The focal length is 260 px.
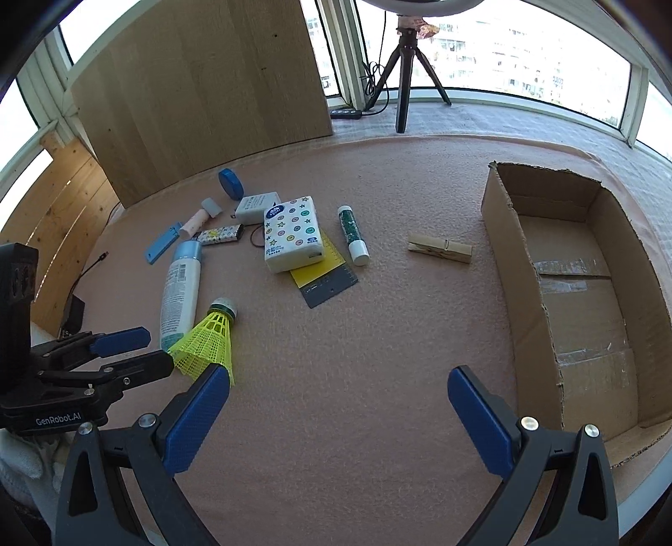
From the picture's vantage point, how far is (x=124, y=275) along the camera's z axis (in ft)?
1.072

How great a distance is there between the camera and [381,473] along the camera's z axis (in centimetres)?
14.6

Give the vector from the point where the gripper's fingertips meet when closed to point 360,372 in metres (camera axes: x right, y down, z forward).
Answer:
(0.017, 0.025, 0.058)

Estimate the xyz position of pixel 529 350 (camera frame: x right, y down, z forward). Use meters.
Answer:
(0.129, 0.040, 0.136)

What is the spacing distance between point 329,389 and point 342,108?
52.3cm

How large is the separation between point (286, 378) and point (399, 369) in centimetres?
8.9

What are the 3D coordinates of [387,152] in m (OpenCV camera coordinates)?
(0.071, -0.197, 0.325)

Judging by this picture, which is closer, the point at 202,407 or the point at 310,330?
the point at 202,407

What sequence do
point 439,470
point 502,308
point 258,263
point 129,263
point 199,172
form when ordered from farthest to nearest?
point 199,172, point 129,263, point 258,263, point 502,308, point 439,470

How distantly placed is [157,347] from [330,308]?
204 millimetres

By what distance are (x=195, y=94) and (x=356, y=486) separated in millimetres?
576

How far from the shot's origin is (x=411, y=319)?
20.0 cm

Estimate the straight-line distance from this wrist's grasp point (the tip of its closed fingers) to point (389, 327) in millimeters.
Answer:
83

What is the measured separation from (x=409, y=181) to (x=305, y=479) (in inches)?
12.59

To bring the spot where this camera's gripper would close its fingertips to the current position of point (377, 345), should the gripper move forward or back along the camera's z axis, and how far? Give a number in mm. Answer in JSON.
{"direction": "forward", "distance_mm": 67}

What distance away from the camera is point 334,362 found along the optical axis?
0.644 ft

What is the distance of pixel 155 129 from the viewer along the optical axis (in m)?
0.342

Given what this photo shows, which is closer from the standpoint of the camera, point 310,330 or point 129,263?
point 310,330

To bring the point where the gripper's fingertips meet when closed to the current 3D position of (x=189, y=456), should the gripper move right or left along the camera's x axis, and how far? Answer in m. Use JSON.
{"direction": "left", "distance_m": 0.051}

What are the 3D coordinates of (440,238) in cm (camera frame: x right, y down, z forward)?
(10.0, -5.1, 23.4)

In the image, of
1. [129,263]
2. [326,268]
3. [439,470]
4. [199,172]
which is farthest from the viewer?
[199,172]

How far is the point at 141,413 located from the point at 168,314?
12.0 cm

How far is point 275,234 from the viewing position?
0.768 ft

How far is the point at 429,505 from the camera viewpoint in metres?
0.125

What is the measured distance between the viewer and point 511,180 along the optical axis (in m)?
0.194

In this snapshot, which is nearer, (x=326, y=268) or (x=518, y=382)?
(x=518, y=382)

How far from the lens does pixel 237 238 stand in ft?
0.930
